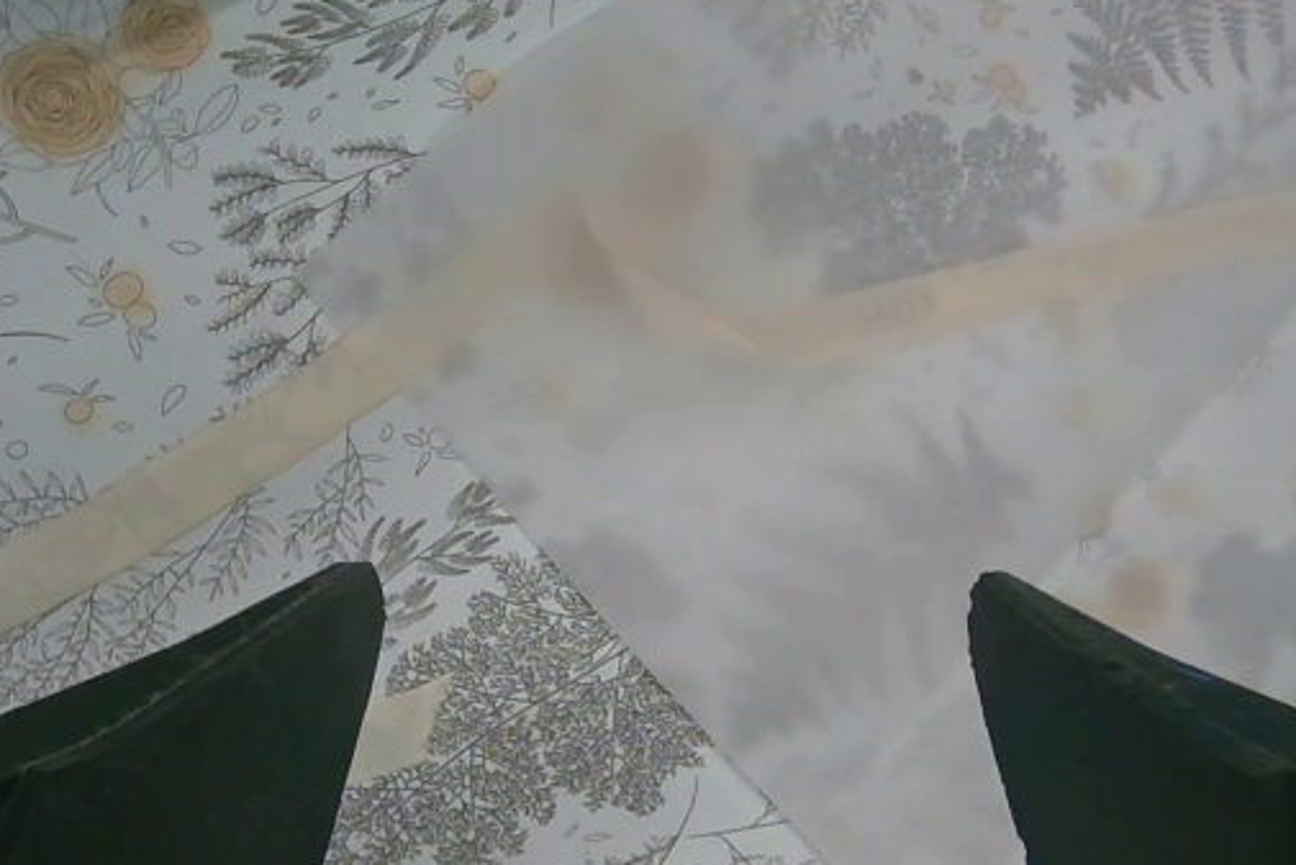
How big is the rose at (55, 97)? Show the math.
Physical size ≈ 3.9 cm
Edge pixels: (28, 43), (84, 154)
Size in pixels = √((84 - 28)² + (154 - 43)²) = 124 px
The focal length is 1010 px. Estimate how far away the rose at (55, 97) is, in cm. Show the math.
Depth = focal length × physical size / size in pixels = 1010 × 3.9 / 124 = 31.8 cm
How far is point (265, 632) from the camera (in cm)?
11.1
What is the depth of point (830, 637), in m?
0.380
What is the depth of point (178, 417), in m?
0.335
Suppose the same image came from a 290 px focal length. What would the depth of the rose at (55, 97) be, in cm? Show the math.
Depth = focal length × physical size / size in pixels = 290 × 3.9 / 124 = 9.1 cm
